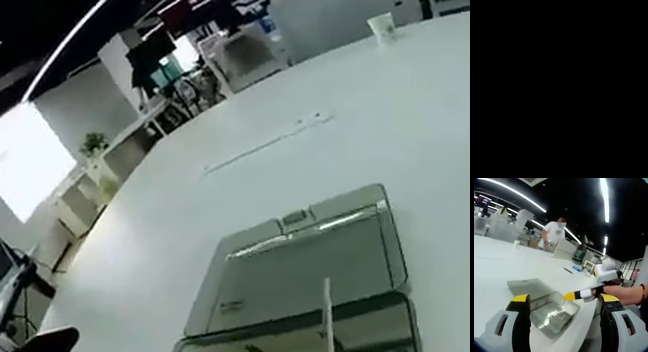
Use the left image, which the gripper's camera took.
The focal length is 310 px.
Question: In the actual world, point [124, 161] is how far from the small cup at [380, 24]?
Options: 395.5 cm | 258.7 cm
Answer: 395.5 cm

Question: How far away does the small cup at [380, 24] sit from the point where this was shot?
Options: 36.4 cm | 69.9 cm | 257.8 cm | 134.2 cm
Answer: 69.9 cm

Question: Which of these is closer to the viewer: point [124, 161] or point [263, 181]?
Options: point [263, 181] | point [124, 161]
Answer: point [263, 181]

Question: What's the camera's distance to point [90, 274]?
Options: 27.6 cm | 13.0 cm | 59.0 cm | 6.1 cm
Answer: 59.0 cm

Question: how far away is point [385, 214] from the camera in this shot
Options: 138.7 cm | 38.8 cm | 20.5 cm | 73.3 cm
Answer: 20.5 cm

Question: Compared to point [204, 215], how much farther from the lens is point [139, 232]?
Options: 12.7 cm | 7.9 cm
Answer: 12.7 cm

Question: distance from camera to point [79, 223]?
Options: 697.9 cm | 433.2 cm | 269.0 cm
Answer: 433.2 cm

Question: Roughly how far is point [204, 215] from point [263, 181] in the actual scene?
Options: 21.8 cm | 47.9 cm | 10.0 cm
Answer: 10.0 cm

